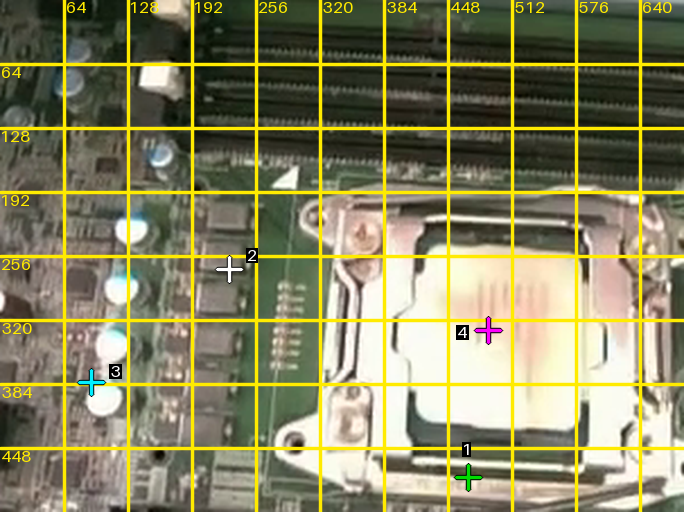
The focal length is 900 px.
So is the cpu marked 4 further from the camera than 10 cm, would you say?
yep
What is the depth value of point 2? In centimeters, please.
22.2 cm
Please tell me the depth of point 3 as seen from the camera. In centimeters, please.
22.4 cm
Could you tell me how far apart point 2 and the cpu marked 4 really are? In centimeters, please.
6.4 cm
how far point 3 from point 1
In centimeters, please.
9.3 cm
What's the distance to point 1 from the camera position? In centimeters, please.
21.1 cm
